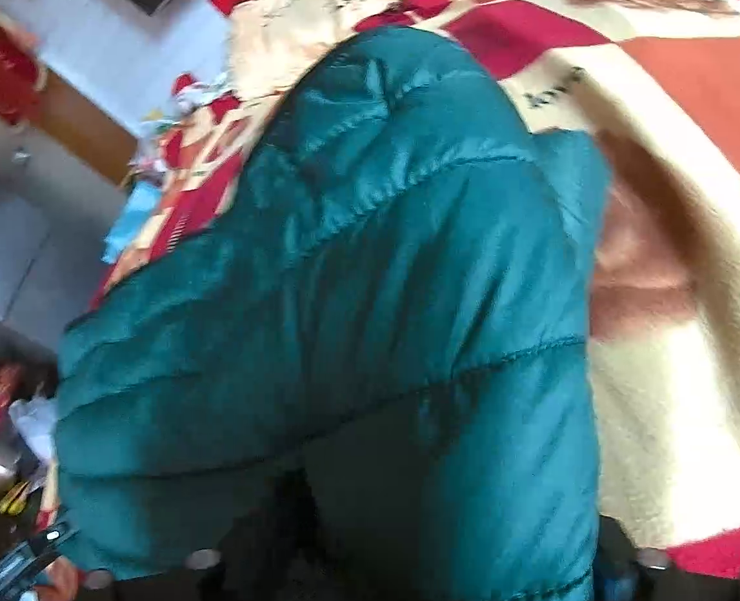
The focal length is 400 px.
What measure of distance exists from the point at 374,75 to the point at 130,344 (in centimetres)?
17.1

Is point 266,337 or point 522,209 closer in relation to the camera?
point 522,209

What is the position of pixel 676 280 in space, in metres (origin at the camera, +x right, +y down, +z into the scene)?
(0.125, -0.015, 0.129)

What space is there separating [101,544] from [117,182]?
1.964 m

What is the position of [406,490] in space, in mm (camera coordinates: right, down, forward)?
(7, 37, 72)

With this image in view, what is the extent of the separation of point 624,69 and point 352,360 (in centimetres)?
29.6

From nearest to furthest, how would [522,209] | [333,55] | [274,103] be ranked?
[522,209]
[333,55]
[274,103]

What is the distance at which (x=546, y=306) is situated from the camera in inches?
2.97

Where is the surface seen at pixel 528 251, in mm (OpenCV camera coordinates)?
(33, -12, 81)

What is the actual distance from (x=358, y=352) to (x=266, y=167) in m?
0.100

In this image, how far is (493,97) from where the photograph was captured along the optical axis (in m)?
0.112

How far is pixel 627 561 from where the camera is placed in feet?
0.182

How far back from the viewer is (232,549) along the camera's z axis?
7.0 centimetres

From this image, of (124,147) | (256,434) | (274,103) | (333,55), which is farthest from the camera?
(124,147)

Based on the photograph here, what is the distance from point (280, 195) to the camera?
136 mm

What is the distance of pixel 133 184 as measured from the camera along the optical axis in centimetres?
128.9

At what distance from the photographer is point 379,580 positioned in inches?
2.93

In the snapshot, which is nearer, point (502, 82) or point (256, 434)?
point (256, 434)

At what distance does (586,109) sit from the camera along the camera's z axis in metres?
0.217

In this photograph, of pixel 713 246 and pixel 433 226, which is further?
pixel 713 246

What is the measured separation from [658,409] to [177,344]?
0.194 m

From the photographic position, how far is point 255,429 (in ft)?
0.371

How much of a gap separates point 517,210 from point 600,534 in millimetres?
78
